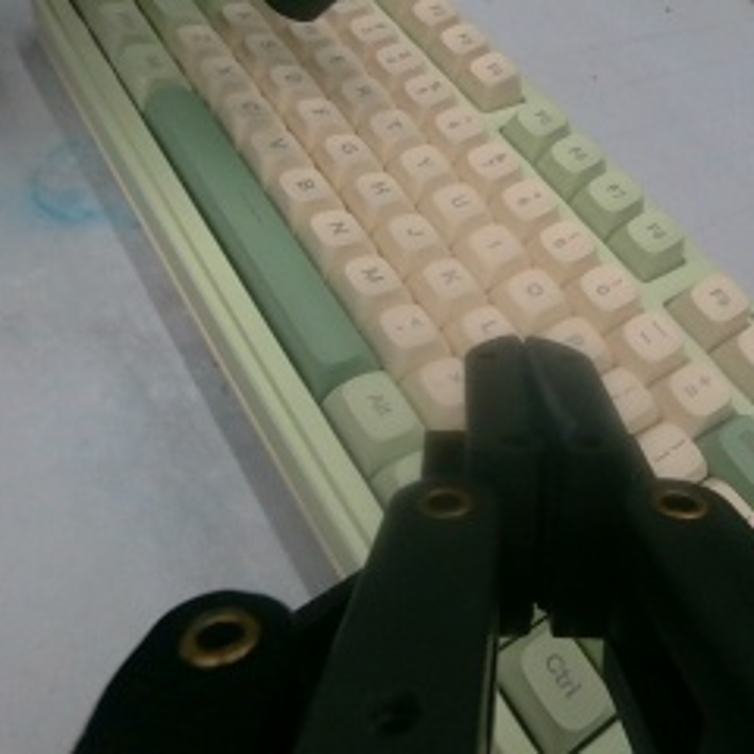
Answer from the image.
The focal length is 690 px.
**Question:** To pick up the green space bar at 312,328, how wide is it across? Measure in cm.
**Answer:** 1.7 centimetres

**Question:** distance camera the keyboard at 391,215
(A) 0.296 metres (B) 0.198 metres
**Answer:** B

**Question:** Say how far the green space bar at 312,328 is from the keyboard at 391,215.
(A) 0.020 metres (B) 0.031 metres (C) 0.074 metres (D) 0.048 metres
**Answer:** D

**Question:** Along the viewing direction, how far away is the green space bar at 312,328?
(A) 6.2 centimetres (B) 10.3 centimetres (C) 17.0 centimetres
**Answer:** C

